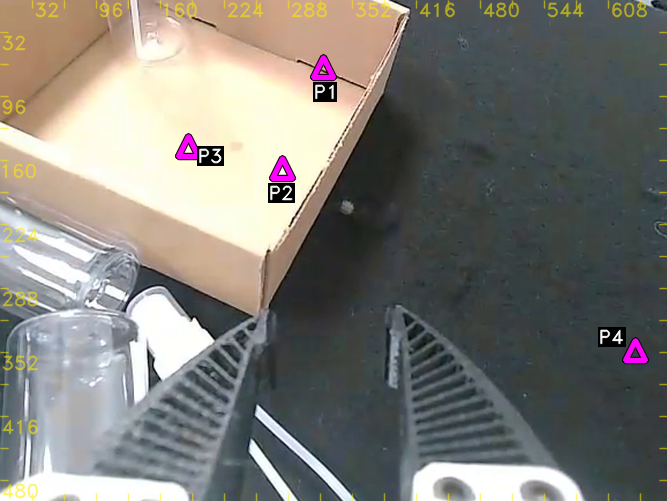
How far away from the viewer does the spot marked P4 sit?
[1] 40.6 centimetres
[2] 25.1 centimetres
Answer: [2] 25.1 centimetres
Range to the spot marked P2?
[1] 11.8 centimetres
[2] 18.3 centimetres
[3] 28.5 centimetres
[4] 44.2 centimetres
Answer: [3] 28.5 centimetres
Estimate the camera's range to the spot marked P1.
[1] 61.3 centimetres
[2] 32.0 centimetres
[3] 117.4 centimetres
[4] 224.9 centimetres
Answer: [2] 32.0 centimetres
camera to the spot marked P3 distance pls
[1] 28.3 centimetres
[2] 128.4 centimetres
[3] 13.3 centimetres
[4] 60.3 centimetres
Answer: [1] 28.3 centimetres
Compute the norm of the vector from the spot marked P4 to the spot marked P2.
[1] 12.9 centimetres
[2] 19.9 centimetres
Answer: [2] 19.9 centimetres
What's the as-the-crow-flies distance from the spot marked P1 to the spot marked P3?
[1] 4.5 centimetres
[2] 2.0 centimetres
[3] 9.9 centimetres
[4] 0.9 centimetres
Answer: [3] 9.9 centimetres
